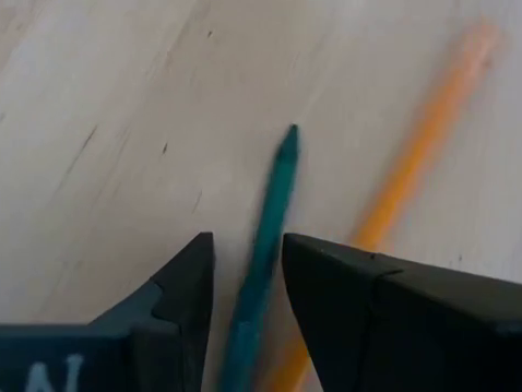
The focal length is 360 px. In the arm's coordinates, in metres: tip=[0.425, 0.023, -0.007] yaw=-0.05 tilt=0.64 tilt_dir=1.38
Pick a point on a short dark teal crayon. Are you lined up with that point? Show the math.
Short dark teal crayon: at (265, 245)
Spot straight below the gripper: (251, 254)
Gap right in the picture ≈ 0.005 m
Gap up in the picture ≈ 0.003 m
Picture right, in the arm's axes = (cos(yaw), sin(yaw)) = (cos(-0.05), sin(-0.05)) = (0.999, -0.050)
Picture up, in the arm's axes = (-sin(yaw), cos(yaw)) = (0.050, 0.999)
Move = gap right × picture right + gap up × picture up = 0.005 × (0.999, -0.050) + 0.003 × (0.050, 0.999) = (0.005, 0.003) m
Goal = tip + move = (0.425, 0.023) + (0.005, 0.003) = (0.430, 0.026) m
Length of the move = √(0.005² + 0.003²) = 0.006 m
Lined up (within 0.02 m)? 0.006 < 0.02, so yes
